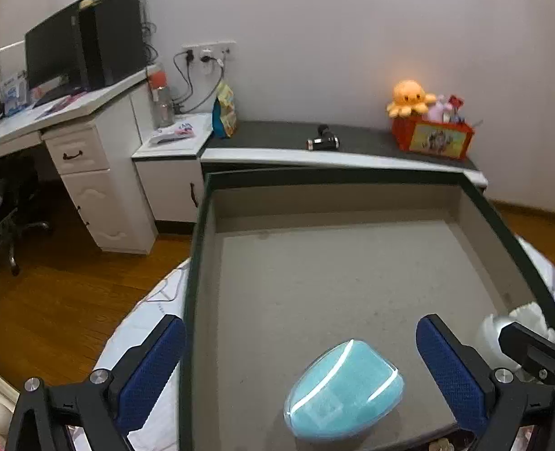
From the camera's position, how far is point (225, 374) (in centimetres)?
17.5

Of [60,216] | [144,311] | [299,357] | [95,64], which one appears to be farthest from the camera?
[60,216]

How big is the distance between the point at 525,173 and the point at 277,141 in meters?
1.55

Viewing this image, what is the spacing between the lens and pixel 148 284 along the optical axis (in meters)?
1.08

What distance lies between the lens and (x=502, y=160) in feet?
3.90

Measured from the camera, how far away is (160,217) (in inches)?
48.74

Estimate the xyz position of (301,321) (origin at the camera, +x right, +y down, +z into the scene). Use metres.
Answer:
(0.018, 0.074, 0.206)

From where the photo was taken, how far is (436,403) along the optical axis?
5.78 inches

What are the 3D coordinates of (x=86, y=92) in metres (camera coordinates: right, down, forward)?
(-0.790, -0.546, 0.846)

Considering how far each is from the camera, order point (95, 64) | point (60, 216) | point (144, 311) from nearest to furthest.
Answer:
point (144, 311)
point (95, 64)
point (60, 216)

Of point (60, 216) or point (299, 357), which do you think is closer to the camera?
point (299, 357)

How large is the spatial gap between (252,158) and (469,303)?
0.89 metres

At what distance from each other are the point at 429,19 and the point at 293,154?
0.88m

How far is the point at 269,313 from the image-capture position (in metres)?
0.21

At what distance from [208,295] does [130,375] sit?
5.45 inches

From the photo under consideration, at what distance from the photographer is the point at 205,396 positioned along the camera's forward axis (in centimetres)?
14.6

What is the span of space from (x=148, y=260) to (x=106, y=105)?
0.70 metres

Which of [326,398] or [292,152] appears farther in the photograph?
[292,152]

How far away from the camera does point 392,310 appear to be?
0.21 m

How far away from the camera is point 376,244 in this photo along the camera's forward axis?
263 mm

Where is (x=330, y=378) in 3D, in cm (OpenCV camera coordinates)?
(2.9, 8.7, 14.0)

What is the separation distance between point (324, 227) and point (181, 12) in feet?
4.06

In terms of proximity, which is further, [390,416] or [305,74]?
[305,74]
